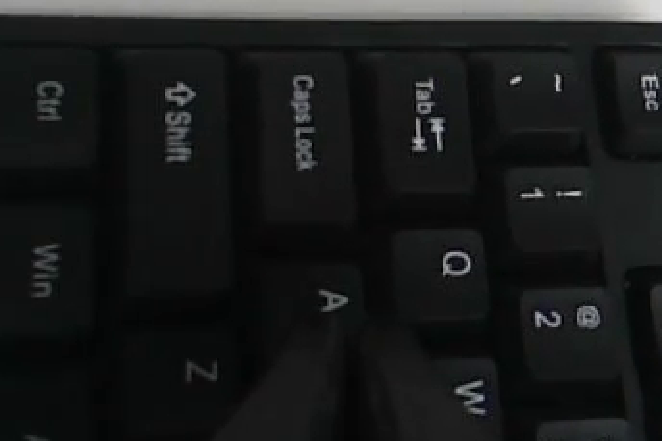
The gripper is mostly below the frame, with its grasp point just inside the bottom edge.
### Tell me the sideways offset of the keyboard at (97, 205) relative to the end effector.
3.6 cm to the left

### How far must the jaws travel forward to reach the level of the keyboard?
approximately 2.5 cm

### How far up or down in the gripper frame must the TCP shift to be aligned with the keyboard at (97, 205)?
2.1 cm up

